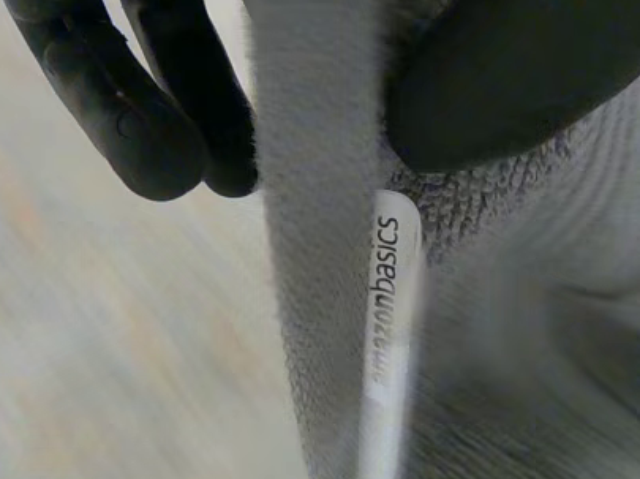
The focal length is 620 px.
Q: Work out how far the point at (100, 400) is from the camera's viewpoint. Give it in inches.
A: 18.5 inches
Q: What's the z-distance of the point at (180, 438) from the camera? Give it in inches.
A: 18.3 inches
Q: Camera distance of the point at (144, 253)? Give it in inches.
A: 19.3 inches
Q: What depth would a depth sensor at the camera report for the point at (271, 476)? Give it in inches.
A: 18.1 inches
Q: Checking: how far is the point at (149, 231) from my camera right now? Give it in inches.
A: 19.5 inches
